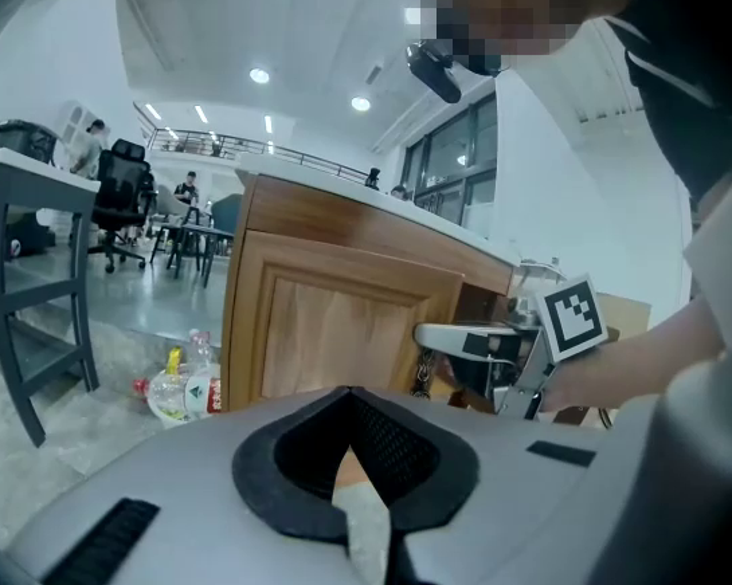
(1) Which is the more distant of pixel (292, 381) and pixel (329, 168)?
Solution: Pixel (329, 168), it's more distant.
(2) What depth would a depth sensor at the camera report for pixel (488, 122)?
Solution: Estimated at 2.93 m.
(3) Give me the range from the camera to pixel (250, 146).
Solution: Pixel (250, 146) sits about 4.32 m away.
